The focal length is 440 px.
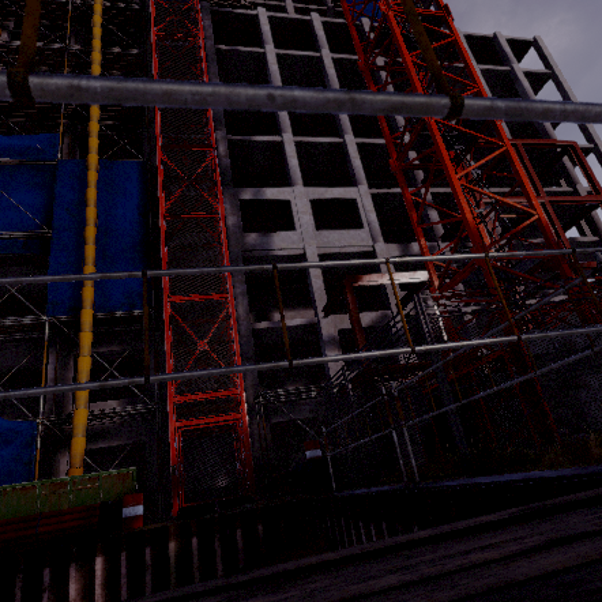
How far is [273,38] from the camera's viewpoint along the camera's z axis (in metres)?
33.0

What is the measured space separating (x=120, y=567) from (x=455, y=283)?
35.1 ft

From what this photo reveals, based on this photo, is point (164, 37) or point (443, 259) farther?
point (164, 37)

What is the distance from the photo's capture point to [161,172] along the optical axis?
782 inches

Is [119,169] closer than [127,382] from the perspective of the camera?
No

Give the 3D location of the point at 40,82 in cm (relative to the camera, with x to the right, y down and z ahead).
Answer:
(-33, -27, 54)

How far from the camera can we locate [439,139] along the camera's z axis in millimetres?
12587

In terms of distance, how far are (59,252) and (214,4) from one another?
87.8 ft

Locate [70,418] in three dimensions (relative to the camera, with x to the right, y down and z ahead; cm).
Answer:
(-866, 440, 1649)

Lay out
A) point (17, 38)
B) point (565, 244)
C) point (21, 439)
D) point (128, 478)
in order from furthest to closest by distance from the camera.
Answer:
point (17, 38) → point (565, 244) → point (21, 439) → point (128, 478)

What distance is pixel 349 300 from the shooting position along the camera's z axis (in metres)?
17.9

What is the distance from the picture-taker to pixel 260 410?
19.2 meters

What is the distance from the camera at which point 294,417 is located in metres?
19.5

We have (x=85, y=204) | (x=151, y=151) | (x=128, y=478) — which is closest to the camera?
(x=128, y=478)

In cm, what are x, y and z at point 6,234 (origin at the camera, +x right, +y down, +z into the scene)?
(-1249, -282, 1843)

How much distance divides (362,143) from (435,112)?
95.8 ft

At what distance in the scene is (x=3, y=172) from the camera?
19971mm

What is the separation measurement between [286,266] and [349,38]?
38.1 meters

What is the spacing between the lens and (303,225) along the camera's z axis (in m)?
23.8

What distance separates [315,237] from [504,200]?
1264 cm

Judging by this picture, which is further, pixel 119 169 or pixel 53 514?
pixel 119 169

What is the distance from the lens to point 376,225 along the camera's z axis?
24794 mm

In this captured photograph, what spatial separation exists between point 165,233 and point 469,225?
13.8m
